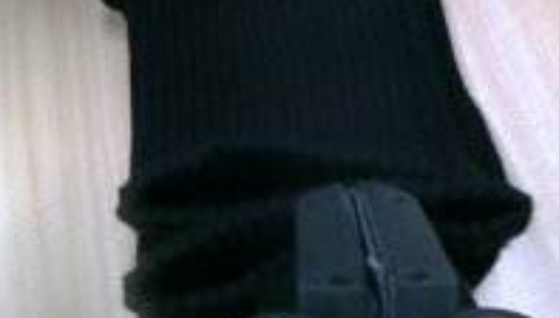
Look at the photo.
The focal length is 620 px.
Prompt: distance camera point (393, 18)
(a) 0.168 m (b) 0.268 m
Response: (a) 0.168 m

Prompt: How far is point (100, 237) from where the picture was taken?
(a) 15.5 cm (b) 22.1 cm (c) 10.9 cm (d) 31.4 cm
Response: (a) 15.5 cm

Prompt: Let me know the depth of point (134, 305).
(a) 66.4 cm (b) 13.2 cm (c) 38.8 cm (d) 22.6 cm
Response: (b) 13.2 cm

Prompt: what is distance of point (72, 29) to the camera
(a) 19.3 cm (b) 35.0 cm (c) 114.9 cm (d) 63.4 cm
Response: (a) 19.3 cm

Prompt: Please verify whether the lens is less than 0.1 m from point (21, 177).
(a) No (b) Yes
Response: (a) No

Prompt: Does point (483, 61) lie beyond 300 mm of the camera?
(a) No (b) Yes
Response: (a) No

